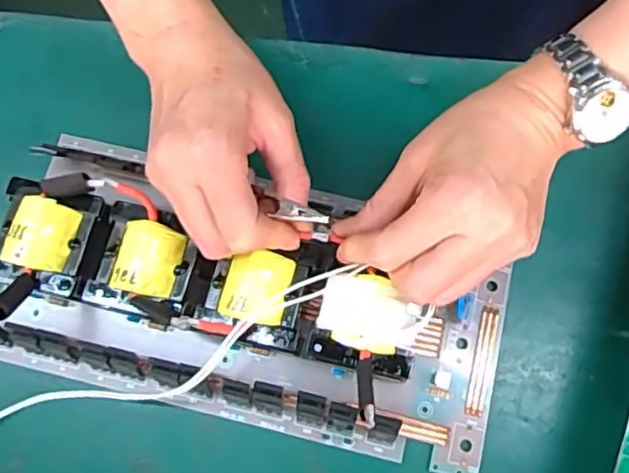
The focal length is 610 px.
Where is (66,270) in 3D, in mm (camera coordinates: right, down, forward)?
(-132, 18, 333)

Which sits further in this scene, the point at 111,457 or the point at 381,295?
the point at 111,457

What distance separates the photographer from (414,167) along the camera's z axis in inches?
11.83

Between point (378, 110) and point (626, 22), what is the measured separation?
16.0 centimetres

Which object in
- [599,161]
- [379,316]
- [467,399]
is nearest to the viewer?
[379,316]

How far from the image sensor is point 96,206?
33.9 centimetres

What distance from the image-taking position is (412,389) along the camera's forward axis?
0.343m

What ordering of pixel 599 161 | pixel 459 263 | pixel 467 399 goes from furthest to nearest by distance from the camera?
pixel 599 161 → pixel 467 399 → pixel 459 263

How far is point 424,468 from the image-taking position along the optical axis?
1.110 feet

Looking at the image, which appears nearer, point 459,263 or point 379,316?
point 459,263

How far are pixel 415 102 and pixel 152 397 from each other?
241 mm

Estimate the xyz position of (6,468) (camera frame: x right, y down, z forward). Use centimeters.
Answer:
(-17.0, 12.8, 34.8)

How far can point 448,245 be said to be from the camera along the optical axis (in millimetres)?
270

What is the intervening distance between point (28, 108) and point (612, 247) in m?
0.379

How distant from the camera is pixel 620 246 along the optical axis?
36.3cm

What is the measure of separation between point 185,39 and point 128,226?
0.103 metres

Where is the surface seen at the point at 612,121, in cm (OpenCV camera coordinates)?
(13.8, -5.3, 27.8)

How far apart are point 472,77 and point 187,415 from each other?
0.267m

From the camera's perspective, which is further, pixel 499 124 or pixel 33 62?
pixel 33 62

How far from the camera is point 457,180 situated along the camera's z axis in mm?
265

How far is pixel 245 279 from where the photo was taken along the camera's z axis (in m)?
0.318

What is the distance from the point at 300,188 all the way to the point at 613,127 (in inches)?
5.99

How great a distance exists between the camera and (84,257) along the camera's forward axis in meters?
0.335
